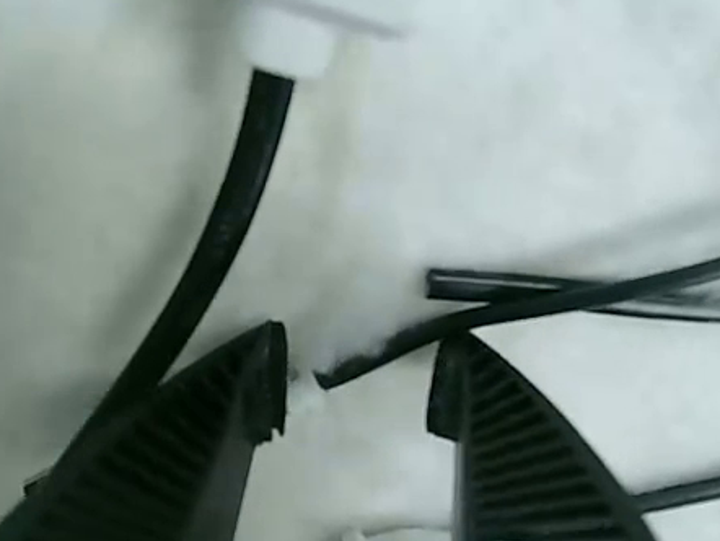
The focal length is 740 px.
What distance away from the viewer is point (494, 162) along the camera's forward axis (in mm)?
111

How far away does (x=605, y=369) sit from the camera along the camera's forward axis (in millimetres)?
137

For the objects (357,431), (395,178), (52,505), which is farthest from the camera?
(357,431)

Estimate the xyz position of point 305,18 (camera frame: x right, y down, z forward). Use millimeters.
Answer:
(-7, -31, 91)

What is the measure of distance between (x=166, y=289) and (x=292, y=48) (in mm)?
47

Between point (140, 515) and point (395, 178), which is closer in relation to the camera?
point (140, 515)

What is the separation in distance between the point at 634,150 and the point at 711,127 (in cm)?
1.1

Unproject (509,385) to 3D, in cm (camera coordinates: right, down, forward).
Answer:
(2.2, 1.7, 11.5)

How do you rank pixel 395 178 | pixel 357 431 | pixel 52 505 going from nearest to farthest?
pixel 52 505
pixel 395 178
pixel 357 431

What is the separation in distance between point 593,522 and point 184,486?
1.96 inches

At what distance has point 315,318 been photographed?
0.124m

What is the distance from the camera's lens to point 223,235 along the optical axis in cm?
10.6

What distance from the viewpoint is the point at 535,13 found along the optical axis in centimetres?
9.9

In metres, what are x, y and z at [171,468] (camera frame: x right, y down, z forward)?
(-0.025, 0.026, 0.098)

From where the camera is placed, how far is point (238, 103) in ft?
0.337

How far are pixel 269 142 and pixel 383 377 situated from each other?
0.171 ft

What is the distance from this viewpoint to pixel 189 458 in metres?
0.100

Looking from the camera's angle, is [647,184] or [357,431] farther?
[357,431]

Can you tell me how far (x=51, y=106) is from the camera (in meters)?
0.101

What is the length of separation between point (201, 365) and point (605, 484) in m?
0.060

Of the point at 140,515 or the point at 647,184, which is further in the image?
the point at 647,184

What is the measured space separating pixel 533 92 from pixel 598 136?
0.042 ft

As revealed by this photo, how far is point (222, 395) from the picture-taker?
113mm
